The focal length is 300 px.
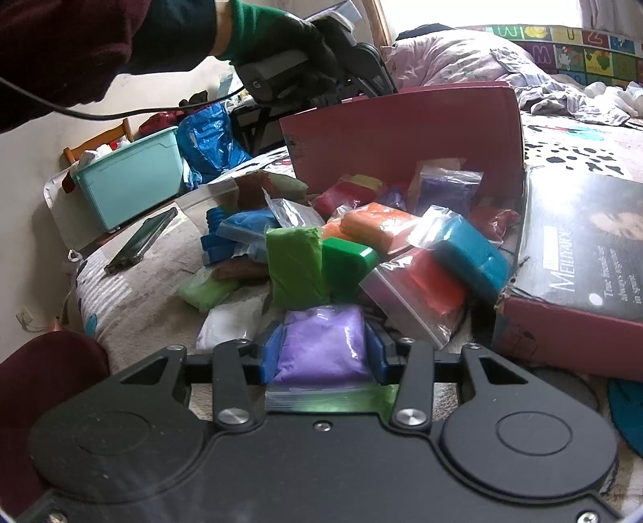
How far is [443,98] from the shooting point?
22.6cm

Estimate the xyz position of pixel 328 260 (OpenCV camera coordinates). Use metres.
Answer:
(0.003, 0.001, 0.174)

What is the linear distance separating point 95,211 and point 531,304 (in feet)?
4.30

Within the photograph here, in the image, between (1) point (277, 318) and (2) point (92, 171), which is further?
(2) point (92, 171)

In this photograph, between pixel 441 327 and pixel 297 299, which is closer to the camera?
pixel 441 327

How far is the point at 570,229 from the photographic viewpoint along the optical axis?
132 millimetres

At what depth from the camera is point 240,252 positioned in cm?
20.3

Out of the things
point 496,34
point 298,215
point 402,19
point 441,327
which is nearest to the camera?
point 441,327

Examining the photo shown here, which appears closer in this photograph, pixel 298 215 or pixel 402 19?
pixel 298 215

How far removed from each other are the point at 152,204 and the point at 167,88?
32.80 inches

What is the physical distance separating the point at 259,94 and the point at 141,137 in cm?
147.4

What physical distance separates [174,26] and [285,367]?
25.4cm

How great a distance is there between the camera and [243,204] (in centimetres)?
25.6

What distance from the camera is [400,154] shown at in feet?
0.92

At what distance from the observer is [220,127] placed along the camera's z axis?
1222 millimetres

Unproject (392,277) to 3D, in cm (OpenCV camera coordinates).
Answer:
(3.2, 0.8, 13.7)

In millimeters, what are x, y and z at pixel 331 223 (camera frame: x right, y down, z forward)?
(6, -24, 201)

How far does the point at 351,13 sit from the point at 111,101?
62.00 inches

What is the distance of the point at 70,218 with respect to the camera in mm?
1029

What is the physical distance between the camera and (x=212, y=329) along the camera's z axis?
174mm

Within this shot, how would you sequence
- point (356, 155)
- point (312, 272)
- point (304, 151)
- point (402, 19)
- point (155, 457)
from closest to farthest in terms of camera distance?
point (155, 457) < point (312, 272) < point (356, 155) < point (304, 151) < point (402, 19)

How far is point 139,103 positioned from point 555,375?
187.5 cm

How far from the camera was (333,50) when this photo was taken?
27.0 centimetres
